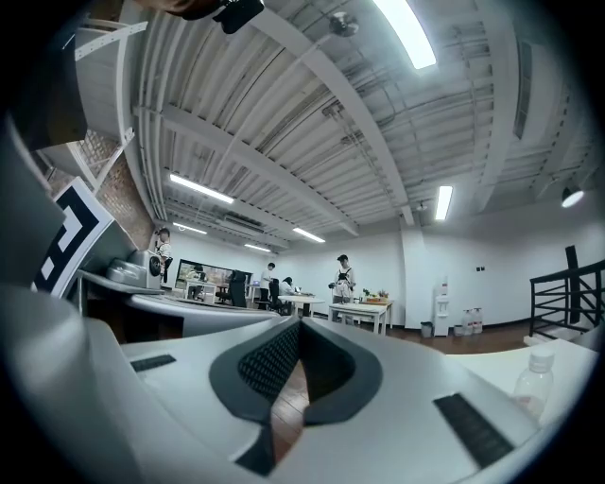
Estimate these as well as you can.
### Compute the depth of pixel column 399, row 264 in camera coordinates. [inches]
Roughly 124.6 in.

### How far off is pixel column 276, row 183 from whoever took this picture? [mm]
Roughly 2359 mm.

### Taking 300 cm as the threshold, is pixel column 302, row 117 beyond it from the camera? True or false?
False.

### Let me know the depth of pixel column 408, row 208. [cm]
Roughly 240.9 cm.

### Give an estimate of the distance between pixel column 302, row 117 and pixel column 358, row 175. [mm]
Roughly 1372 mm.

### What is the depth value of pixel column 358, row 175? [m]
Roughly 2.317 m.

